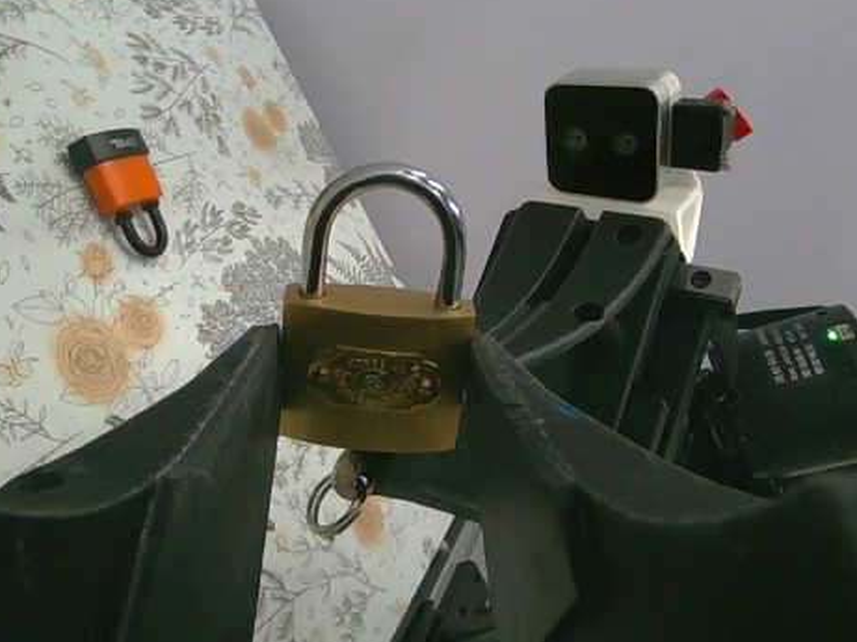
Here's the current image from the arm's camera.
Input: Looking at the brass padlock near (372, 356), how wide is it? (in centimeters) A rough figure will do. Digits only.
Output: 4
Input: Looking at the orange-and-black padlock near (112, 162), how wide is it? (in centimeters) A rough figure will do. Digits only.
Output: 4
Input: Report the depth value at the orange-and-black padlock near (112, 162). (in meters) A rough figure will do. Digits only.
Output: 0.39
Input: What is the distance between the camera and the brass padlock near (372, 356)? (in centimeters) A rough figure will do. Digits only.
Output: 14
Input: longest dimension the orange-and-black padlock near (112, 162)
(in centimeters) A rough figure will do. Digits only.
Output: 7
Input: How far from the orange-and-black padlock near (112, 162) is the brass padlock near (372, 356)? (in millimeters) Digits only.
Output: 299
